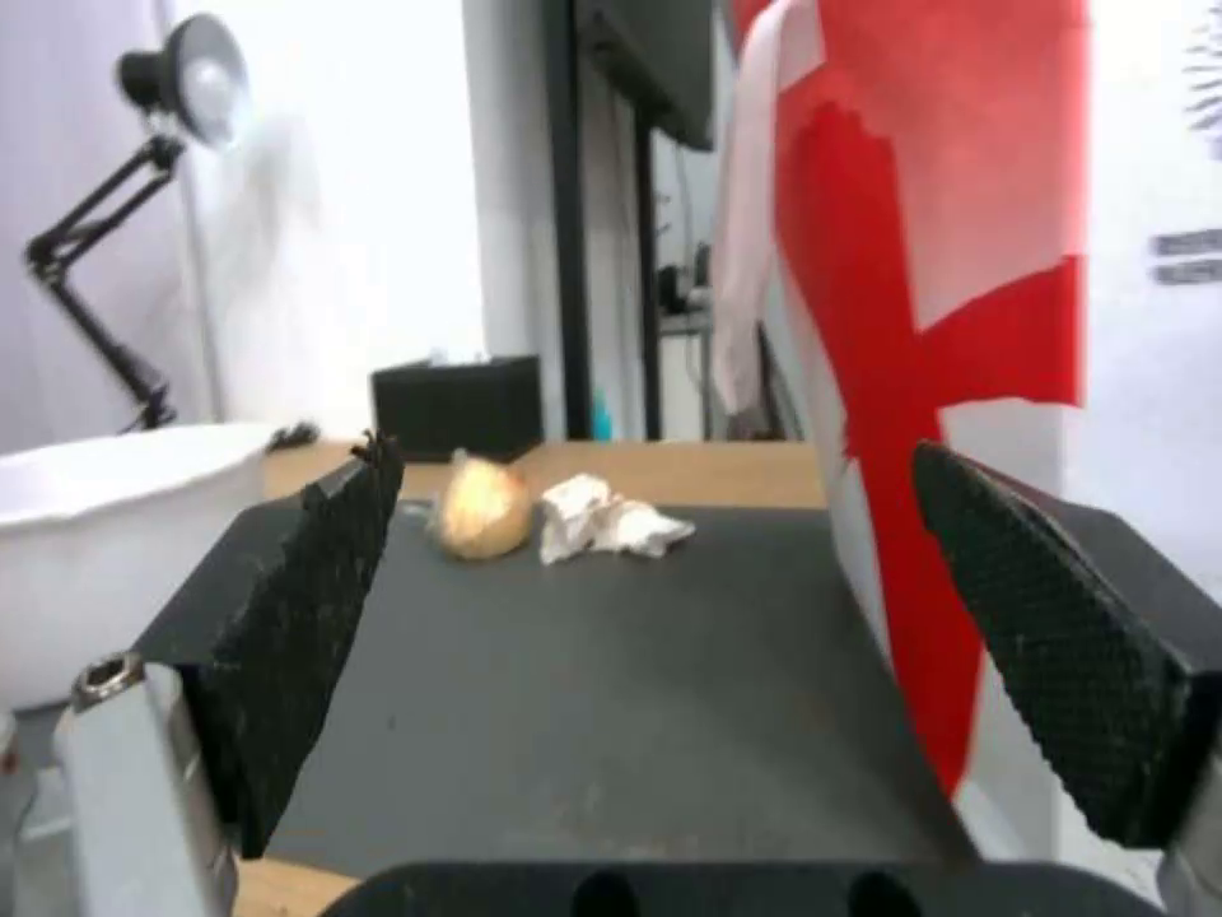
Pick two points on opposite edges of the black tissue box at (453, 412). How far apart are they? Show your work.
Real size: about 22.1 cm
Endpoints: (376, 416), (540, 408)
Apparent size = sqrt((540 - 376)^2 + (416 - 408)^2) = 164 px
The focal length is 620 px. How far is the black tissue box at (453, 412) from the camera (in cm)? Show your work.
Depth = focal length * real size / apparent size = 620 * 22.1 / 164 = 83.5 cm
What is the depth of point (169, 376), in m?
1.06
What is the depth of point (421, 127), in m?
0.89
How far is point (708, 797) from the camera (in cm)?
26.9
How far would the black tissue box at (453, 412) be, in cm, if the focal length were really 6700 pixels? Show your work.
Depth = focal length * real size / apparent size = 6700 * 22.1 / 164 = 902.9 cm
